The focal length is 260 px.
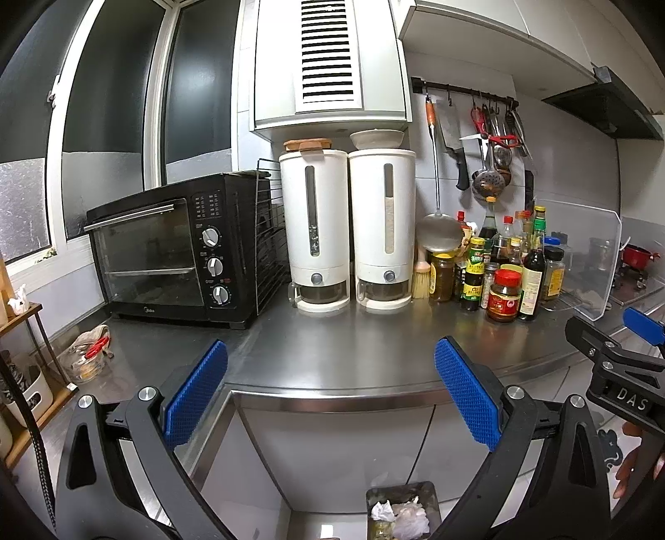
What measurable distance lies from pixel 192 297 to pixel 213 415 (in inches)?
12.61

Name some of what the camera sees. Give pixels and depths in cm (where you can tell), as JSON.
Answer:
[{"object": "black toaster oven", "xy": [175, 249], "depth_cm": 50.7}, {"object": "small square trash bin", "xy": [402, 515]}, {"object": "bowl", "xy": [87, 353]}, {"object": "steel counter", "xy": [333, 353], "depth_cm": 47.3}]

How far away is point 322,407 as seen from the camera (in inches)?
14.23

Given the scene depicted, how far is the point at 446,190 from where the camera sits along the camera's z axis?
70.7cm

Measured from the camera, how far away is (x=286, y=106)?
0.58 meters

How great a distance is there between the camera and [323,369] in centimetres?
42.6

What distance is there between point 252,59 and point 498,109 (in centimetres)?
79.1

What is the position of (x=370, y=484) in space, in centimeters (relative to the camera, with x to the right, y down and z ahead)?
(10.0, 58.2, 50.4)

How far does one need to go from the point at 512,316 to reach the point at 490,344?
124mm

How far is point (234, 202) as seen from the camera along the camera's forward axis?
0.50m

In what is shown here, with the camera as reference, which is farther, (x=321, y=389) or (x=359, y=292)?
(x=359, y=292)

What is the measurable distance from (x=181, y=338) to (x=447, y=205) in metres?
0.83

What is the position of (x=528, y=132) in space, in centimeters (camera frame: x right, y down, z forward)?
(79.8, -55.7, 70.3)

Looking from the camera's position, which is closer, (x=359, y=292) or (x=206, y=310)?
(x=206, y=310)

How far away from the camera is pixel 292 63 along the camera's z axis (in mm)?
537

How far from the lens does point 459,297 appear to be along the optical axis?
0.63m

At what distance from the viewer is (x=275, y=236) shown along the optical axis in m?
0.83

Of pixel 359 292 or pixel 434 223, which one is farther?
pixel 359 292
